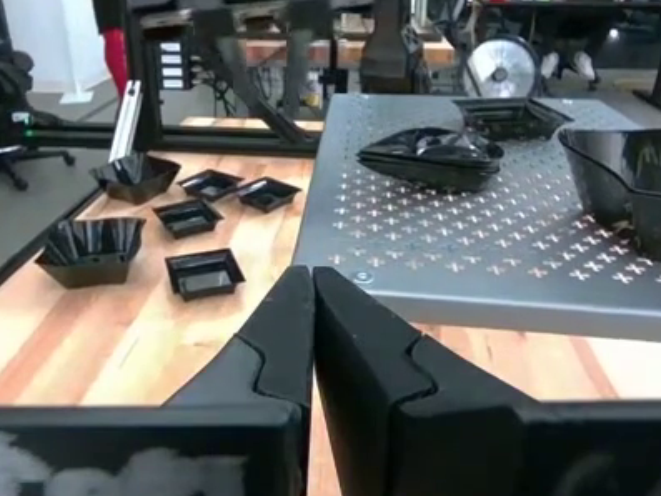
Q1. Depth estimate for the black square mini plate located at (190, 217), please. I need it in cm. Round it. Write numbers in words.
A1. fifty-nine centimetres

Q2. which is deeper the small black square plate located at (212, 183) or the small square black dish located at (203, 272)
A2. the small black square plate

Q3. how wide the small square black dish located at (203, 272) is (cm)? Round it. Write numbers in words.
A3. six centimetres

